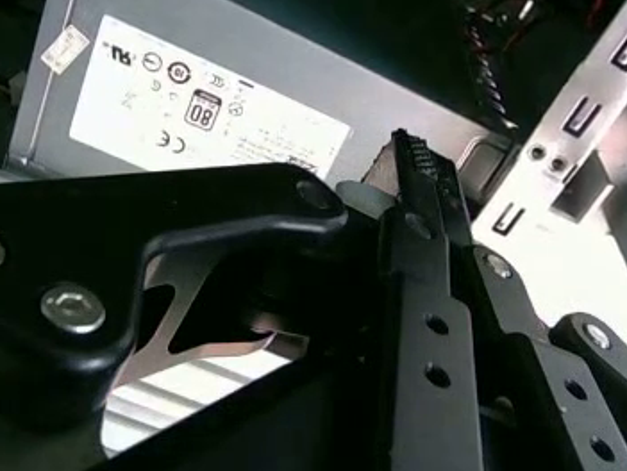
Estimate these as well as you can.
How distant is the point at (x=524, y=193) from the point at (x=259, y=131) (centimeters)?
8.1cm
How distant is the point at (x=90, y=322) from the point at (x=49, y=198) (centimeters)?
2.2cm
How distant is the point at (x=576, y=396) from the point at (x=333, y=446) (centimeters)?
3.8cm
